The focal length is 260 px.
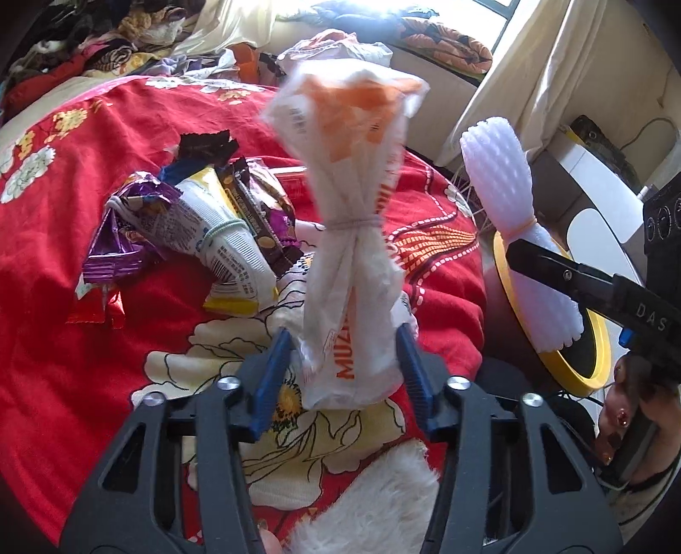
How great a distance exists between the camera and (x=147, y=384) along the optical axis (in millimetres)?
89

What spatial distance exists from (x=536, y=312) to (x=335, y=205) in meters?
0.131

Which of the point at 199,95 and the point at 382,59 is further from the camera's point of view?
the point at 382,59

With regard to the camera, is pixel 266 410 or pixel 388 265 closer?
pixel 266 410

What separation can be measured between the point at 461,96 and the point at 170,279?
1.511 metres

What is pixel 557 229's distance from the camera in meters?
1.027

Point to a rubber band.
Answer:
(354,223)

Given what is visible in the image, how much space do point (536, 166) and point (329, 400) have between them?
156.1cm

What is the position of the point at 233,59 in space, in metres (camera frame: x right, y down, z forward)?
(-0.560, -1.112, 0.955)

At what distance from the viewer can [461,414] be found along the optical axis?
2.43 inches

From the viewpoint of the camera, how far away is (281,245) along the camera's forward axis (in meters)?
0.150

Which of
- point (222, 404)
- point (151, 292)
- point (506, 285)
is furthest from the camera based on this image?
point (506, 285)

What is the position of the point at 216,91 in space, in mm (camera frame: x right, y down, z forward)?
(-187, -272, 296)

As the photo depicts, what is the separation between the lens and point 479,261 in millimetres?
269

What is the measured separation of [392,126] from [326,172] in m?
0.033

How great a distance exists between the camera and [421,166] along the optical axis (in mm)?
305

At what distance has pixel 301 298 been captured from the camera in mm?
142

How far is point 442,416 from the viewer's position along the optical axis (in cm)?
6.5

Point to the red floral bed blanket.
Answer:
(64,324)
